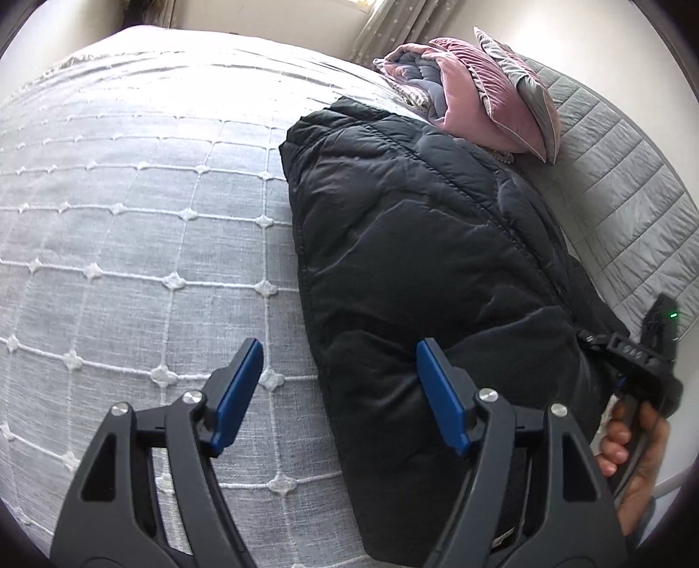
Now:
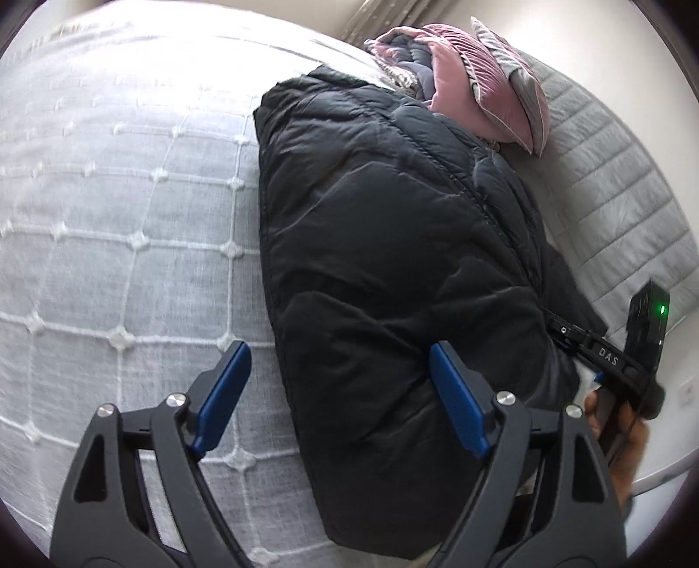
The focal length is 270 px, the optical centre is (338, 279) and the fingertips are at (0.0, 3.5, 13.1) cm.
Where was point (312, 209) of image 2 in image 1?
[350, 250]
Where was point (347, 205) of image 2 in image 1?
[384, 246]
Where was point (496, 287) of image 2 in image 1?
[528, 310]
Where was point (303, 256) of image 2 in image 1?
[346, 297]
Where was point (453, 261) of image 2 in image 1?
[487, 290]
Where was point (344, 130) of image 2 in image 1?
[373, 169]
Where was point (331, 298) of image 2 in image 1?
[375, 336]
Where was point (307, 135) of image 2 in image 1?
[338, 174]
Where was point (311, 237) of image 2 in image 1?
[352, 279]
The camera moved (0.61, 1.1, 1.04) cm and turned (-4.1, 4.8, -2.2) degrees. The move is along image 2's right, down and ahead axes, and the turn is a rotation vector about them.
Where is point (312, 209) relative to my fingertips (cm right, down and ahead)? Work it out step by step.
Same point in image 1: (350, 250)
Lens distortion: too large to triangulate
Depth by eye ≈ 13.7 cm
Right of the camera ≈ -1.4 cm
Down from the camera ≈ -3.7 cm
Offset = (right, down, depth) − fingertips = (-1.4, -3.7, 13.7) − (0.0, 3.5, 13.1) = (-1.4, -7.2, 0.6) cm
Between the fingers? no
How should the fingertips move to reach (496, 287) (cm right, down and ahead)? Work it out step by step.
Same point in image 1: (528, 310)
Lens distortion: too large to triangulate
Depth by eye ≈ 12.1 cm
Right of the camera ≈ 8.1 cm
Down from the camera ≈ 0.4 cm
Offset = (right, down, depth) − fingertips = (8.1, 0.4, 12.1) − (0.0, 3.5, 13.1) = (8.1, -3.1, -1.0) cm
Between the fingers? no
